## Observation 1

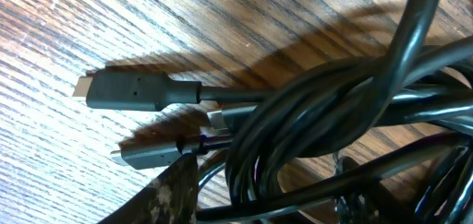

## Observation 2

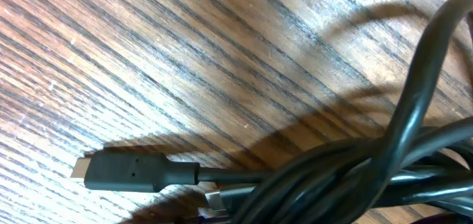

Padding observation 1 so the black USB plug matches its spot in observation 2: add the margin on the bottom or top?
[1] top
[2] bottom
[1]
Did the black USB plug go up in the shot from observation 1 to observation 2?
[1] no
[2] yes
[1]
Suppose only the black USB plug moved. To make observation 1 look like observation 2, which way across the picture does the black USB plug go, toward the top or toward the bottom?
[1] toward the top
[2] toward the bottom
[2]
